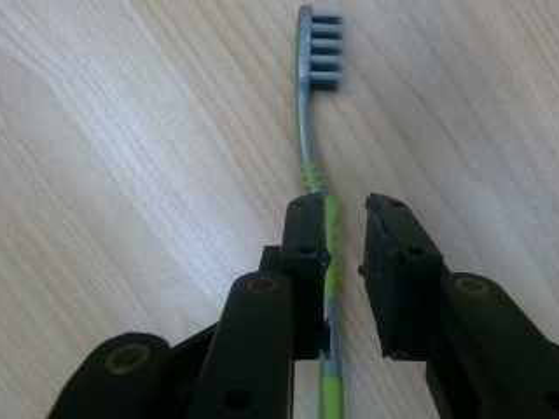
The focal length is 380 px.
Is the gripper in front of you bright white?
No, the gripper is black.
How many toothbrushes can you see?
Just one
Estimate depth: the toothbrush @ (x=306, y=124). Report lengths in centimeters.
14.1 centimetres
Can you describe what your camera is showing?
A green and grey toothbrush lies on a pale wood-grain surface, with the black jaws of my gripper open near its handle.
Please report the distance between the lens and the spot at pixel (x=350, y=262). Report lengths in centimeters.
15.1 centimetres
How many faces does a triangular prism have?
Five faces
